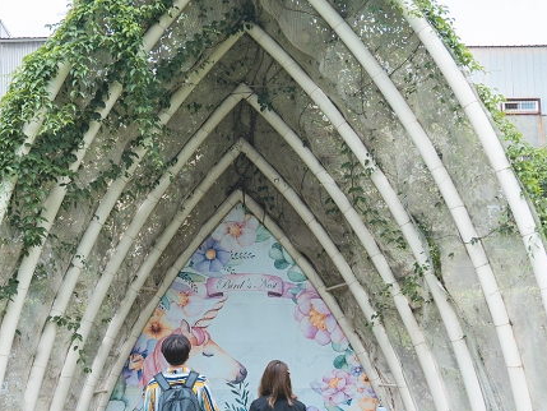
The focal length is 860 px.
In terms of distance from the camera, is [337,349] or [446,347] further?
[337,349]

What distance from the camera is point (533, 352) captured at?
22.6 feet

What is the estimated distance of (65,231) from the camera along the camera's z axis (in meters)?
8.04

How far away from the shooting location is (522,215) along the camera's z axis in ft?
21.7

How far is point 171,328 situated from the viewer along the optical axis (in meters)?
11.2

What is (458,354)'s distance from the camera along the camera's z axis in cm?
827

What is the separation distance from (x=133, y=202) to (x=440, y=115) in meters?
3.78

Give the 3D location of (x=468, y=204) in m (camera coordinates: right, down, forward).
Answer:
(1.63, -0.01, 7.23)

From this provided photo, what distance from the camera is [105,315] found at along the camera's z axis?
32.8 ft

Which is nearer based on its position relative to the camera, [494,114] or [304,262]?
[494,114]

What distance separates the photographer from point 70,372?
914cm

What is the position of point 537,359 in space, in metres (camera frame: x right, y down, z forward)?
(2.10, 1.22, 6.87)

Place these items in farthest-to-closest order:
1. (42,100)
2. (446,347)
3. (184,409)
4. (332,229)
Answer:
1. (332,229)
2. (446,347)
3. (42,100)
4. (184,409)

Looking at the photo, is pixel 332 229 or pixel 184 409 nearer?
pixel 184 409

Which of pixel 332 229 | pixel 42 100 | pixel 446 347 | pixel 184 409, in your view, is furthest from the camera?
pixel 332 229

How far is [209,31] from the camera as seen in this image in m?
8.30

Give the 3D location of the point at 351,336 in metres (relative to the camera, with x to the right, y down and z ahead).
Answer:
(0.99, 1.68, 11.01)

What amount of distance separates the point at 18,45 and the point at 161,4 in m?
15.1

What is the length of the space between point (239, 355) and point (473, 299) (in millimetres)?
4322

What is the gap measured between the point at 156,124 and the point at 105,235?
194 centimetres

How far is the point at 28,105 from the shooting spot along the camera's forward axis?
6.58 meters

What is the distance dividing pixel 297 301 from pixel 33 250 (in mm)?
4791

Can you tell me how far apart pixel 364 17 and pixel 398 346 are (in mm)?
4200
